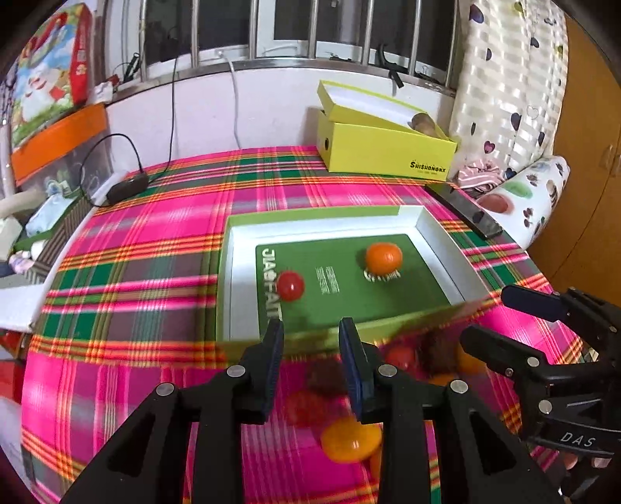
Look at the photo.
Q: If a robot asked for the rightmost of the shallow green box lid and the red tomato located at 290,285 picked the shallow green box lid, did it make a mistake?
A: no
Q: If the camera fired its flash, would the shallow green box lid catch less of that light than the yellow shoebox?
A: no
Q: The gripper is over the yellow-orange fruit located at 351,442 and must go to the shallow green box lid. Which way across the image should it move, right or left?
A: right
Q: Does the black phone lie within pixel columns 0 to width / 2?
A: no
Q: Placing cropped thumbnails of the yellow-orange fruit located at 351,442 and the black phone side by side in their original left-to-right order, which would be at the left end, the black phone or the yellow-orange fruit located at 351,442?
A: the yellow-orange fruit
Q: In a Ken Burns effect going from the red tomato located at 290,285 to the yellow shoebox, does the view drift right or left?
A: right
